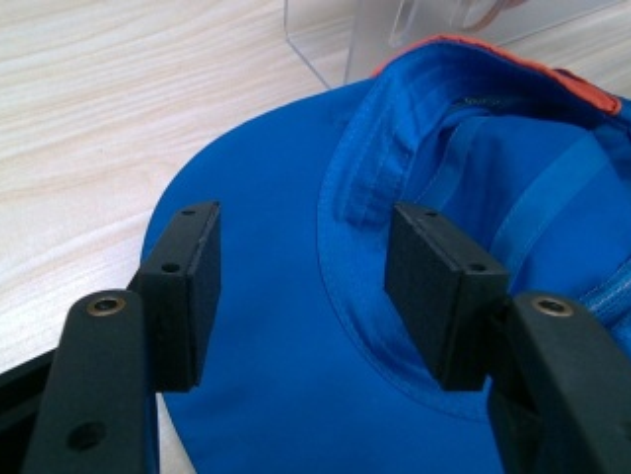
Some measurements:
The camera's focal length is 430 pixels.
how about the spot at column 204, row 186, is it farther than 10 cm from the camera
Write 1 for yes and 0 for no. 1
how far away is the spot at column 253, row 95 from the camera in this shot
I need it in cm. 23.1 cm
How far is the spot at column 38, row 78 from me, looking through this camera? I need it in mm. 223 mm
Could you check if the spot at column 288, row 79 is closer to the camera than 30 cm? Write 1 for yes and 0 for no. 1
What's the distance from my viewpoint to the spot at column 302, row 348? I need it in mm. 156 mm
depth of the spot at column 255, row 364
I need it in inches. 5.9 in
